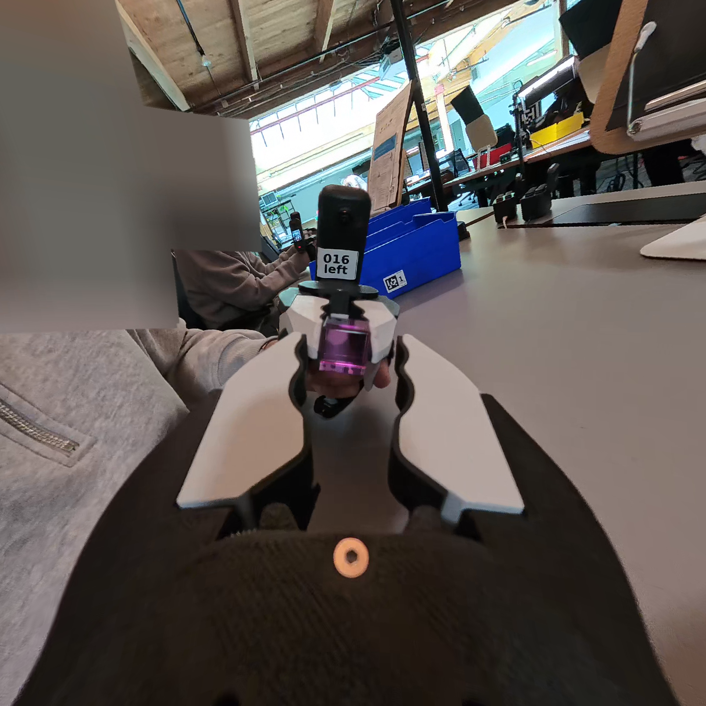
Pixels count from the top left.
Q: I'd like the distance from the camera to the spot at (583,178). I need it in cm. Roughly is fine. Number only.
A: 201
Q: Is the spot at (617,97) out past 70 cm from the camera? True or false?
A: false
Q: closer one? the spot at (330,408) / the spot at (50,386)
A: spot at (50,386)
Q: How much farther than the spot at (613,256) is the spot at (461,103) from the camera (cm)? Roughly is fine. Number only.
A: 196
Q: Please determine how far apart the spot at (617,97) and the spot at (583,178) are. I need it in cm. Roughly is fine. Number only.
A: 231
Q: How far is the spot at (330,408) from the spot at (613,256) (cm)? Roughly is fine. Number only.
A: 41
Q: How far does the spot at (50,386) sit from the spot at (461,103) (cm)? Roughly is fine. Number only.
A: 312
